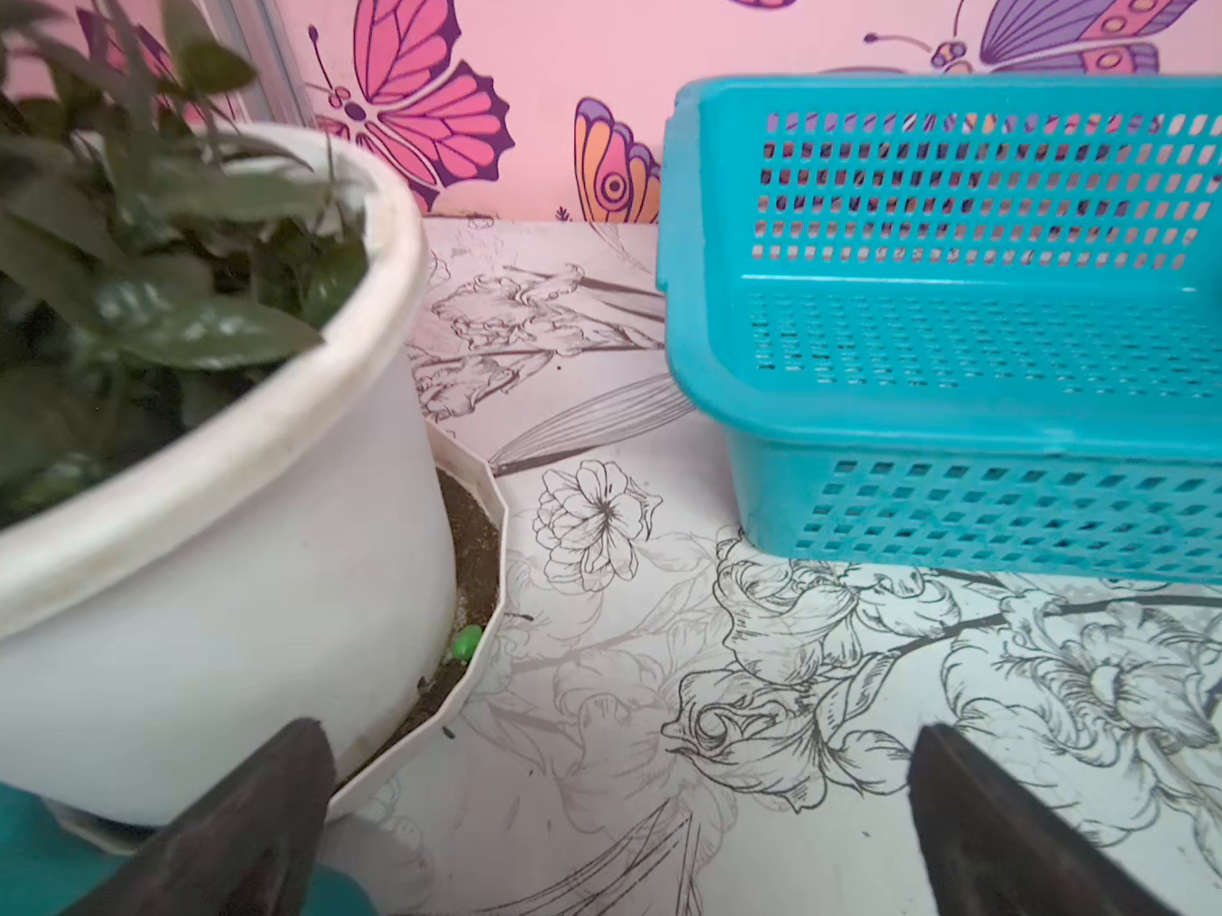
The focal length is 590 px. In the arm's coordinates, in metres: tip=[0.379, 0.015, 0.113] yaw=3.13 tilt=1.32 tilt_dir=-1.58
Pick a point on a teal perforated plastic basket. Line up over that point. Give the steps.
Teal perforated plastic basket: pixel (1074, 328)
Spot straight below the gripper: (629, 910)
Error right in the image ≈ 0.254 m
Error up in the image ≈ 0.244 m
Image right, in the arm's axes = (cos(yaw), sin(yaw)) = (cos(3.13), sin(3.13)) = (-1.000, 0.012)
Image up, in the arm's axes = (-sin(yaw), cos(yaw)) = (-0.012, -1.000)
Move = error right · image right + error up · image up = 0.254 · (-1.000, 0.012) + 0.244 · (-0.012, -1.000) = (-0.257, -0.241) m
Target = tip + move = (0.379, 0.015) + (-0.257, -0.241) = (0.122, -0.226) m
Distance to move = √((-0.257)² + (-0.241)²) = 0.352 m
Already lined up (within 0.02 m)? 0.352 ≥ 0.02, so no
